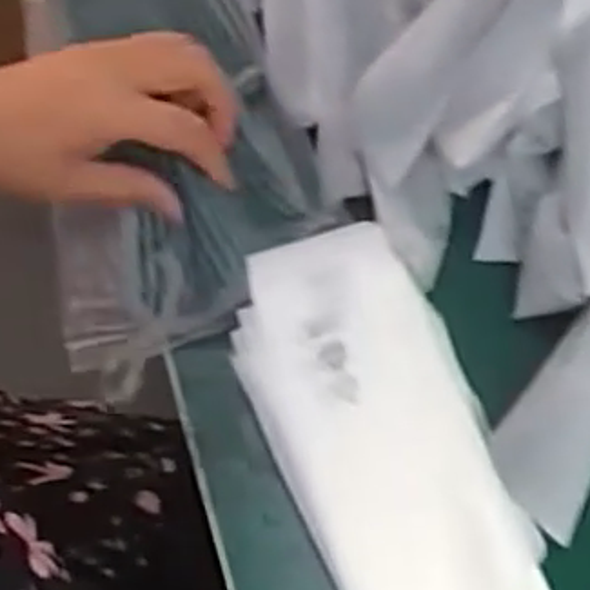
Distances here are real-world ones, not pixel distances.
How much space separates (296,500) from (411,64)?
20.5 centimetres

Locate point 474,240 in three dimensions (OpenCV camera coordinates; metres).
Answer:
(0.088, -0.027, 0.515)

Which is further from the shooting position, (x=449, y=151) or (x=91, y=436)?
(x=91, y=436)

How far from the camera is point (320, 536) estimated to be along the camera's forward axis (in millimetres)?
467

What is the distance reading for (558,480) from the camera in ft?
1.488

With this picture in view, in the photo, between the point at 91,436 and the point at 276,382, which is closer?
the point at 276,382

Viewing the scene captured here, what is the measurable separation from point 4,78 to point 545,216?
25.2 cm

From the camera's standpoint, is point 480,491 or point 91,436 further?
point 91,436

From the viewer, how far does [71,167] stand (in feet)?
1.618

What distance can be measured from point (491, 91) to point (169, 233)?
0.163m

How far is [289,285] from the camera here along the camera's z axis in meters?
0.480

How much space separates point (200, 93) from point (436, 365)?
0.169 metres

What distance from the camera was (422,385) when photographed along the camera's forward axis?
0.475m

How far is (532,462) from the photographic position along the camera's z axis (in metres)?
0.459

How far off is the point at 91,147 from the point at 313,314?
0.411 feet

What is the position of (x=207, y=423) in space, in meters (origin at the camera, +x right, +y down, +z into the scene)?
(-0.039, 0.059, 0.491)

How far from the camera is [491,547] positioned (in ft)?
1.494

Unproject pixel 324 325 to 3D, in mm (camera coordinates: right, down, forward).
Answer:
(13, 14, 481)

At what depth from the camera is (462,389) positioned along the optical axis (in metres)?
0.476

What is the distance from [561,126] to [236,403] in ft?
0.647

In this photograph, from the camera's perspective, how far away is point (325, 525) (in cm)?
46.7
